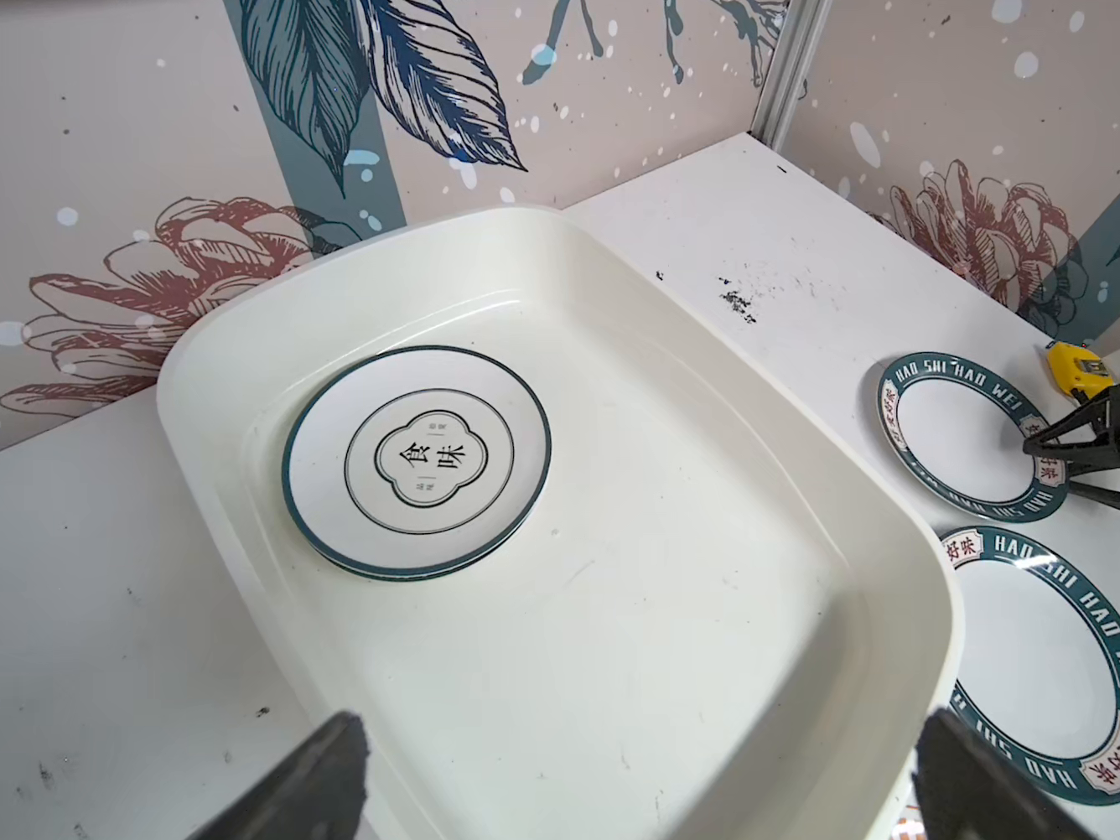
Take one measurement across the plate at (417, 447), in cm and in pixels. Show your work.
Physical size ≈ 17.6 cm
Edges: (282, 463), (548, 463)
Size in pixels = 548 - 282 = 266 px
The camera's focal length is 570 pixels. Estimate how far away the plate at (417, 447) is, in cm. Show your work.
Depth = focal length × physical size / size in pixels = 570 × 17.6 / 266 = 37.7 cm
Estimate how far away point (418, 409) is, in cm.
43.1
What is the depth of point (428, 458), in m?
0.411
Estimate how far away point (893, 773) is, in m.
0.276
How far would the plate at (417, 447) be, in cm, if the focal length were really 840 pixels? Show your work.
Depth = focal length × physical size / size in pixels = 840 × 17.6 / 266 = 55.6 cm
